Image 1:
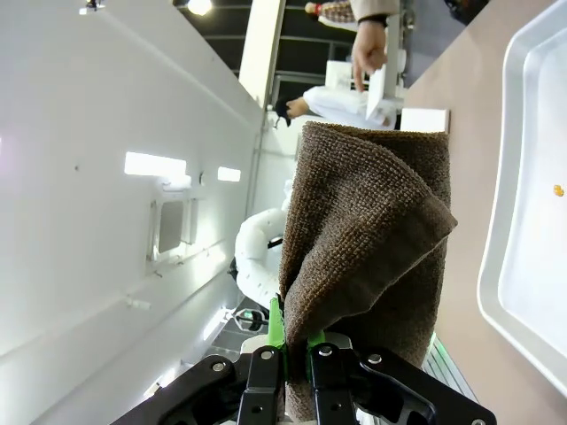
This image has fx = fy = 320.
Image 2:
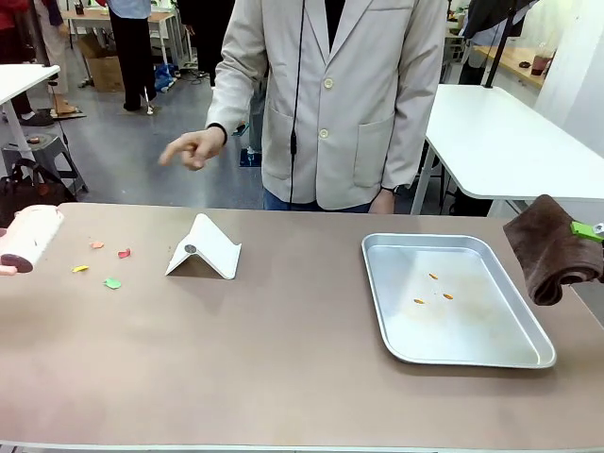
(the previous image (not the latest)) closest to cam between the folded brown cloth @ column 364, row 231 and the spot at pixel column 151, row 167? The folded brown cloth @ column 364, row 231.
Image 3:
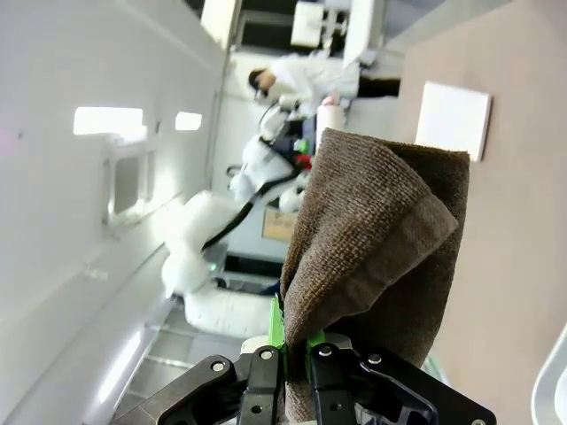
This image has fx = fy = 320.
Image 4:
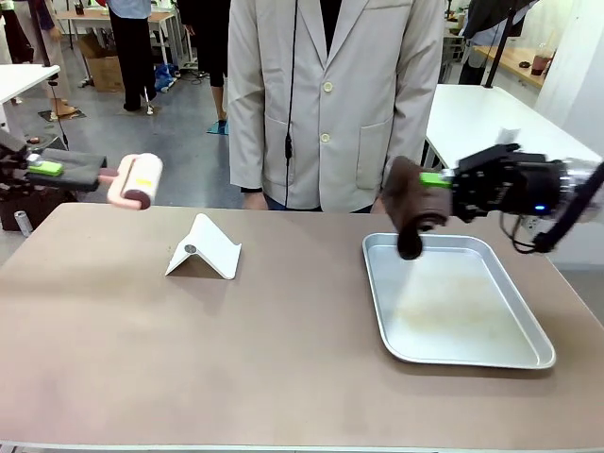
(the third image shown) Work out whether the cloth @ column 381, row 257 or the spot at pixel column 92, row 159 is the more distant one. The spot at pixel column 92, row 159.
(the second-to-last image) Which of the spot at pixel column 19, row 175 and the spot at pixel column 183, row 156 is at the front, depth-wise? The spot at pixel column 19, row 175.
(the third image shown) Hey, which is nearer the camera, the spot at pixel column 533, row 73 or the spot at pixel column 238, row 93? The spot at pixel column 533, row 73.
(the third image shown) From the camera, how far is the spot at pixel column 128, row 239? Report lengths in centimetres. 296 centimetres.
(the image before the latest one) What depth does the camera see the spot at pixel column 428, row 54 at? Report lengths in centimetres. 65 centimetres.
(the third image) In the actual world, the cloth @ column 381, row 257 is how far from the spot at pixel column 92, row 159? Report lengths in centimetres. 263 centimetres.
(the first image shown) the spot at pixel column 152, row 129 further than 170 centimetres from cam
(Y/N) Y.
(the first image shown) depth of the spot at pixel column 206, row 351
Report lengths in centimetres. 437 centimetres.
